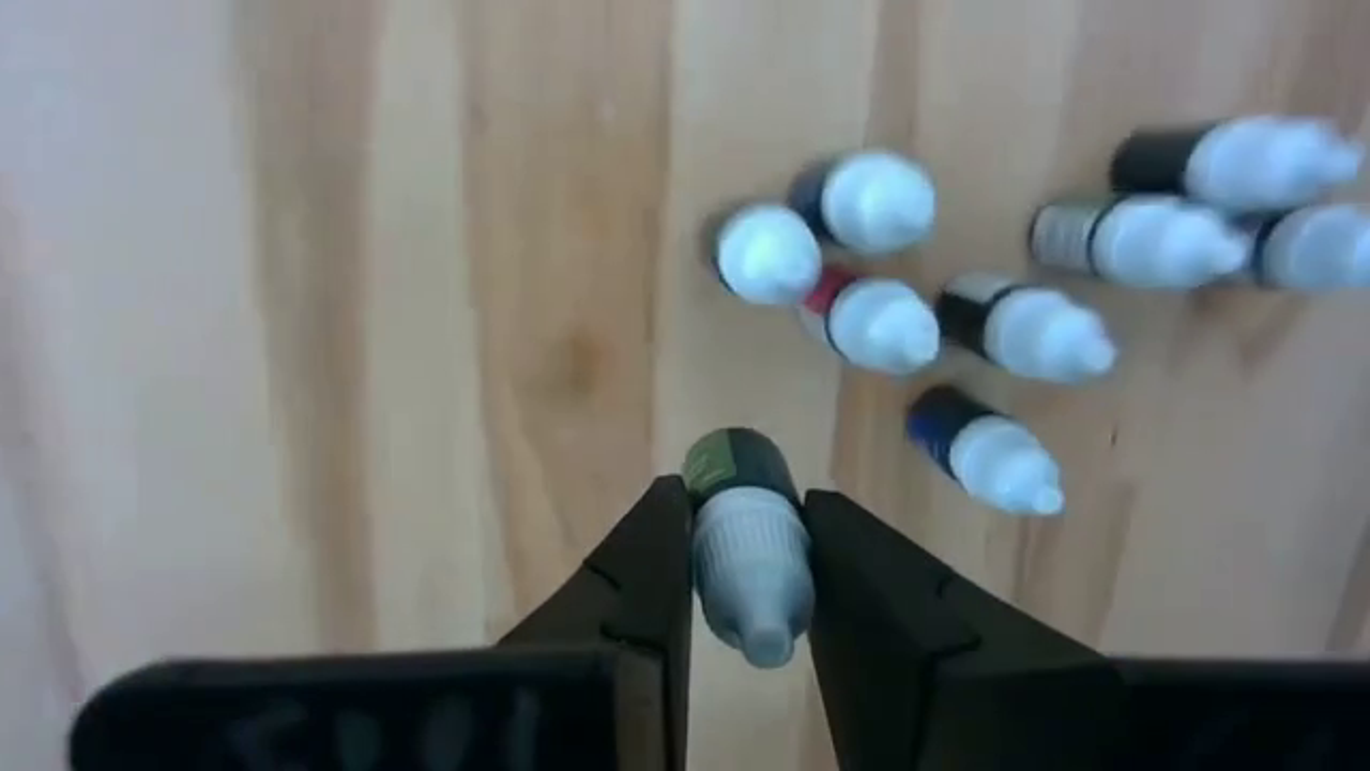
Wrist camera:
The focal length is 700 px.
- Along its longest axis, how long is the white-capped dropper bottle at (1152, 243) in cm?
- It comes to about 4.5 cm.
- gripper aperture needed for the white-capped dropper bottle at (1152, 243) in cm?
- I'd say 1.9 cm.
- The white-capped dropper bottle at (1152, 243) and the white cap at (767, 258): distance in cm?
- Just about 7.5 cm.
